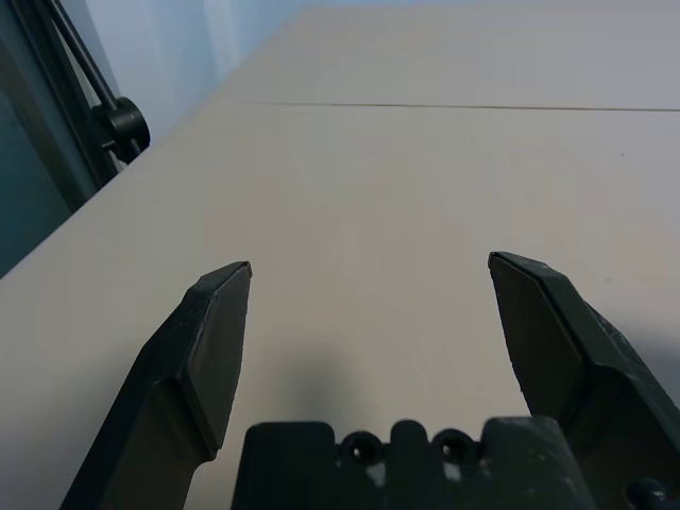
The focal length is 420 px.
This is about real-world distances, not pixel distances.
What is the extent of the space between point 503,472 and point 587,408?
3.2 cm

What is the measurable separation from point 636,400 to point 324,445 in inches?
2.00

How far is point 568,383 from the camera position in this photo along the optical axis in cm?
7.8

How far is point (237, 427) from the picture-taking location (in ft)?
0.52

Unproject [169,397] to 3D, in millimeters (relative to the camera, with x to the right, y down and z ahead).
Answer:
(-32, 26, 77)

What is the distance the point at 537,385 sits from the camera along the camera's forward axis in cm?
9.0

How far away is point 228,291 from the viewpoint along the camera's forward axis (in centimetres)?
10.2

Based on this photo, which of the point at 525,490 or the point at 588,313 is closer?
the point at 525,490

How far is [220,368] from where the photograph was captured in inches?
3.66

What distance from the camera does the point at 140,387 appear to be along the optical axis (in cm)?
7.4

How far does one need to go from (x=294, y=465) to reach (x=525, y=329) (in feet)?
0.21

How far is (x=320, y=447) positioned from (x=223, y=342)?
44 mm

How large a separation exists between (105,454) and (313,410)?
0.349 ft

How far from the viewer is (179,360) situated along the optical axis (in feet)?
0.26

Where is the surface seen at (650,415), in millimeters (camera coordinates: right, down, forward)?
(48, 25, 64)

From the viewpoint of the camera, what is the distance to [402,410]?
0.539 feet

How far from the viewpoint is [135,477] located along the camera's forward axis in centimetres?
6.6

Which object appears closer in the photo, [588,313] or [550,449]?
[550,449]

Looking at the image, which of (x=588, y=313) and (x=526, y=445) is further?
(x=588, y=313)

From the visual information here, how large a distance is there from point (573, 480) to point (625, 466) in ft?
0.08

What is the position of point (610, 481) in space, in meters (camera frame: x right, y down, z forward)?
(0.045, 0.038, 0.070)
